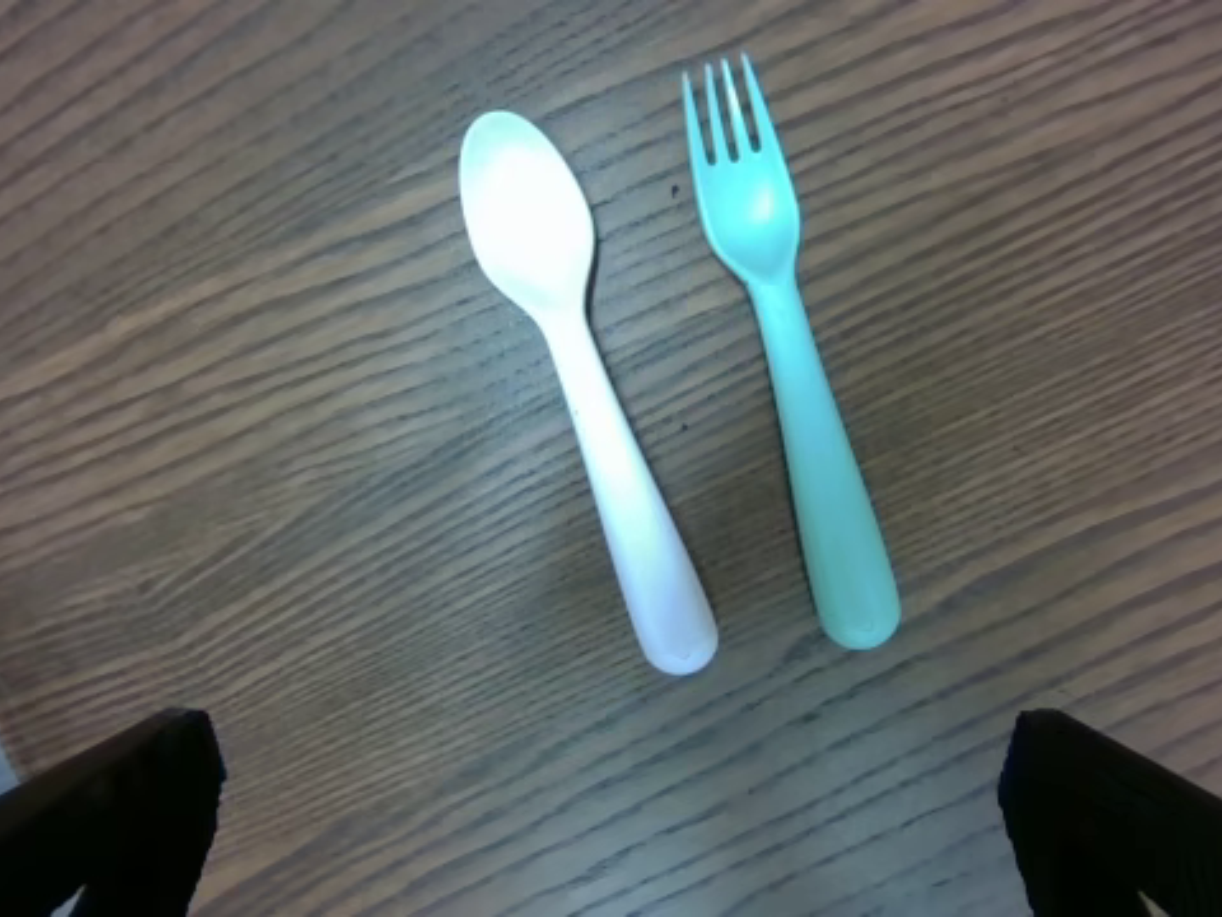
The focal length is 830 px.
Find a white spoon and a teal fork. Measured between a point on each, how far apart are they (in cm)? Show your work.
White spoon: pixel (523, 202), depth ≈ 21.8 cm
Teal fork: pixel (744, 182), depth ≈ 21.6 cm
Offset across the image ≈ 5.8 cm
Depth offset = 21.8 - 21.6 = 0.2 cm
Straight-line distance = √(offset across the image² + depth offset²) = √(5.8² + 0.2²) = 5.8 cm
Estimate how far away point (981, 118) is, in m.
0.216
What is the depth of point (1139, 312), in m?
0.218
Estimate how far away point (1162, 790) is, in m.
0.071
